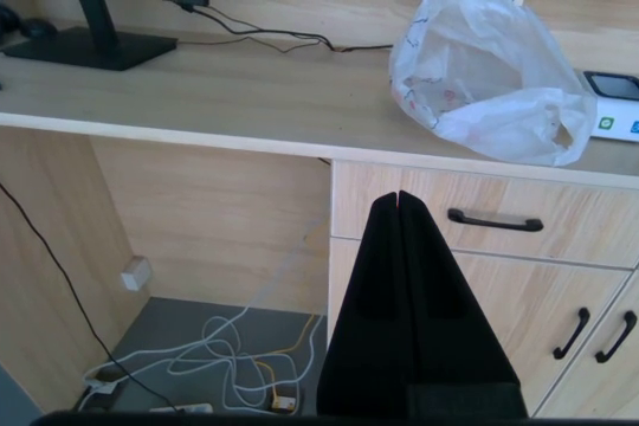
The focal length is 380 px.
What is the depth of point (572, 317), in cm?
66.5
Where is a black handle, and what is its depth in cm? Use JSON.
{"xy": [585, 315], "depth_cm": 65.1}
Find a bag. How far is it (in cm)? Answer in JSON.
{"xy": [486, 86], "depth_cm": 66.0}
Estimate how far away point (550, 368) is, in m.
0.75
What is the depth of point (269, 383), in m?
1.29
